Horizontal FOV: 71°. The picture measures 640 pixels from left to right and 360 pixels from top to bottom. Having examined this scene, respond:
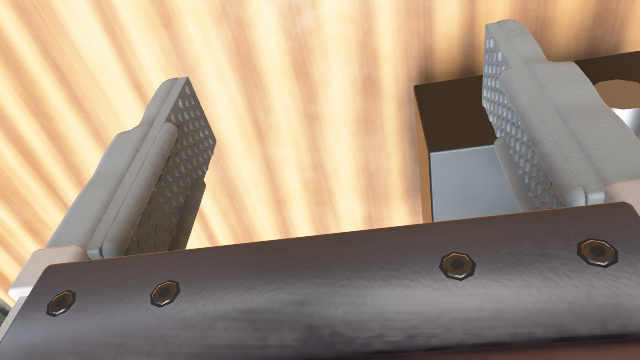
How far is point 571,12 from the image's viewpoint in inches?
13.36

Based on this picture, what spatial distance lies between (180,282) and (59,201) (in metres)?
0.511

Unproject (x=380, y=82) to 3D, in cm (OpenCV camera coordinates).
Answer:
(5.2, -8.4, 38.5)

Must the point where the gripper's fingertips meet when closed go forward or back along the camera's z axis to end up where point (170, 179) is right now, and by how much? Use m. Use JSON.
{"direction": "back", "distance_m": 0.024}

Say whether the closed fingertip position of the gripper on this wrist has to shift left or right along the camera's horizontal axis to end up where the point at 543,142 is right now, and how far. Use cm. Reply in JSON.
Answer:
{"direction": "right", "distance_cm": 4.0}

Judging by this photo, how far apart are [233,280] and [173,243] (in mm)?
62

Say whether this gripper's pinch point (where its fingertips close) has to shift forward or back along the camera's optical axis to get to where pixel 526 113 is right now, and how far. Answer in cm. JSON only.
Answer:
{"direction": "back", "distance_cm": 5.1}

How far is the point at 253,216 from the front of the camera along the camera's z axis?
0.505m

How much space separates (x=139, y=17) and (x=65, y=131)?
0.508 feet

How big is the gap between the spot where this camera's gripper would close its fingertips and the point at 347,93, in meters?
0.249

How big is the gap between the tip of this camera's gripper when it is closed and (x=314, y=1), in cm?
21.9

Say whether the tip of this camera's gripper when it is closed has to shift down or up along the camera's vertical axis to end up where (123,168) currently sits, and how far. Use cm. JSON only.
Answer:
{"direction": "down", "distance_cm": 2.8}

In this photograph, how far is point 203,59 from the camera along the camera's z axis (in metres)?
0.378

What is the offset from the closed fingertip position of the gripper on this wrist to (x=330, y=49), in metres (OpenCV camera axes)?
(0.003, -0.077, 0.217)

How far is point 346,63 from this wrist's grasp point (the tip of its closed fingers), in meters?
0.235

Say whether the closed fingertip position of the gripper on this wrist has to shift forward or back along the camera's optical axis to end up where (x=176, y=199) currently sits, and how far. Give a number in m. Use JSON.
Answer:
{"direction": "back", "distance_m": 0.022}

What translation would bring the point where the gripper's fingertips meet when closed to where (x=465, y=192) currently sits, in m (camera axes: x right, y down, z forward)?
(0.098, 0.040, 0.168)

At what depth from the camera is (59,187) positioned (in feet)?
1.596

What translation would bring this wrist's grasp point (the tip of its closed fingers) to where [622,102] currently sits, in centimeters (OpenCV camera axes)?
(15.3, -1.0, 8.3)

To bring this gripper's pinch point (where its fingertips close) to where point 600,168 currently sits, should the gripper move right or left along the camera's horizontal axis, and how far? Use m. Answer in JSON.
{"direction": "right", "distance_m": 0.045}
